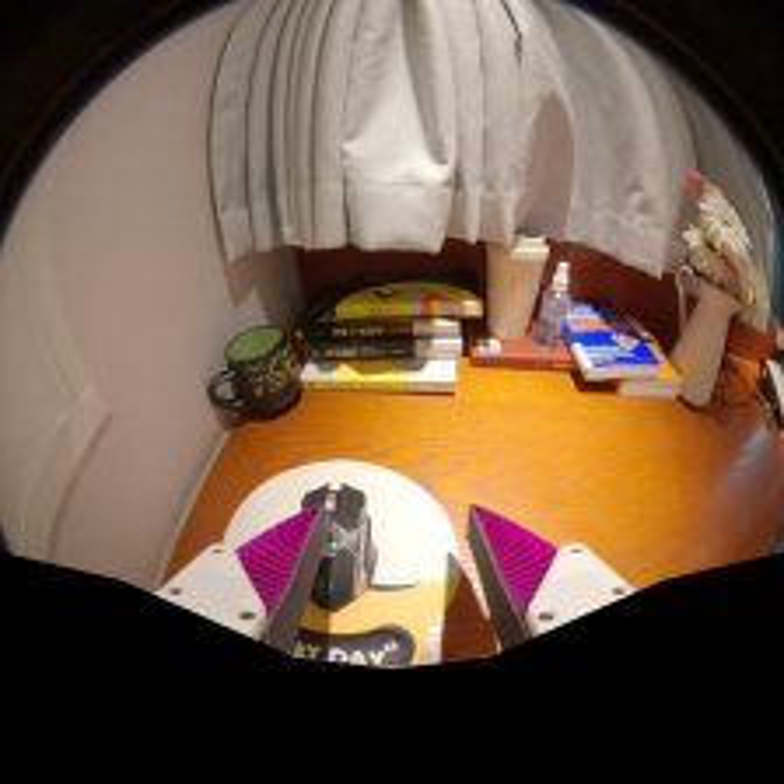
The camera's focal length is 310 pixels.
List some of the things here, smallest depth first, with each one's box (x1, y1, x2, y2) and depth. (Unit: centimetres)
- round mouse pad: [224, 458, 462, 665]; 23.3 cm
- black mug: [206, 326, 301, 416]; 34.1 cm
- white tumbler: [486, 234, 550, 340]; 37.4 cm
- clear spray bottle: [536, 262, 570, 350]; 37.7 cm
- book: [564, 298, 662, 382]; 38.9 cm
- book: [304, 336, 462, 360]; 40.4 cm
- book: [301, 360, 458, 392]; 41.7 cm
- book: [294, 270, 483, 336]; 42.8 cm
- book: [469, 318, 574, 371]; 43.2 cm
- book: [294, 312, 462, 340]; 43.3 cm

